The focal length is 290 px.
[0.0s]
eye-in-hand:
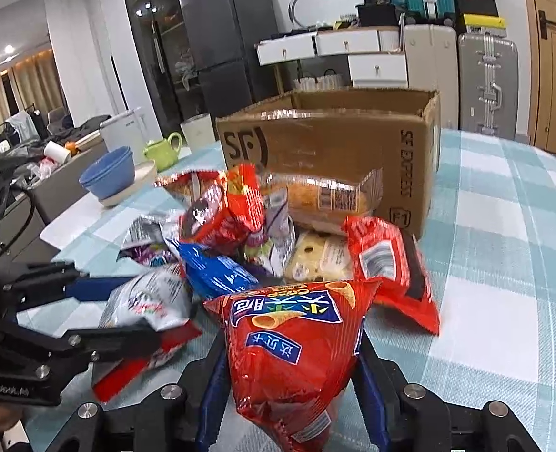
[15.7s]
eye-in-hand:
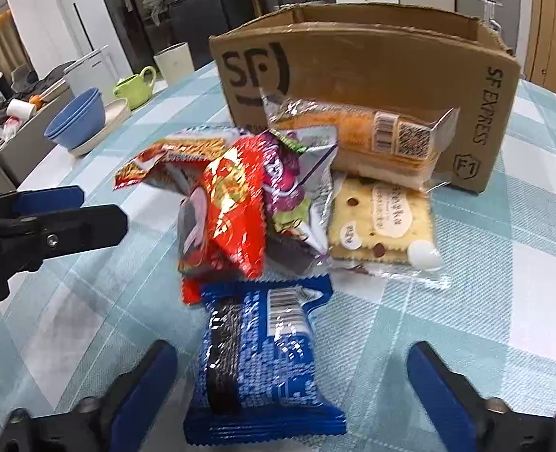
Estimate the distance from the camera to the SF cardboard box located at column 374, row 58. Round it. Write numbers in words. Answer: thirteen centimetres
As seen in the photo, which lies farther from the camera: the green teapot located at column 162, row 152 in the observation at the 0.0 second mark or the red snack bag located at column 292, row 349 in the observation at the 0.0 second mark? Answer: the green teapot
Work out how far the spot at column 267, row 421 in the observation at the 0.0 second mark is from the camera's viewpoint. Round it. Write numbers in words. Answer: eight centimetres
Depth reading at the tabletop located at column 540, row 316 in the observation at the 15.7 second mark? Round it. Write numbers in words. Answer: ten centimetres
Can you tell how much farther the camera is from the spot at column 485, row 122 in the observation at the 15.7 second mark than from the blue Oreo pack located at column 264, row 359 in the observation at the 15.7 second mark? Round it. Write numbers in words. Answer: three centimetres
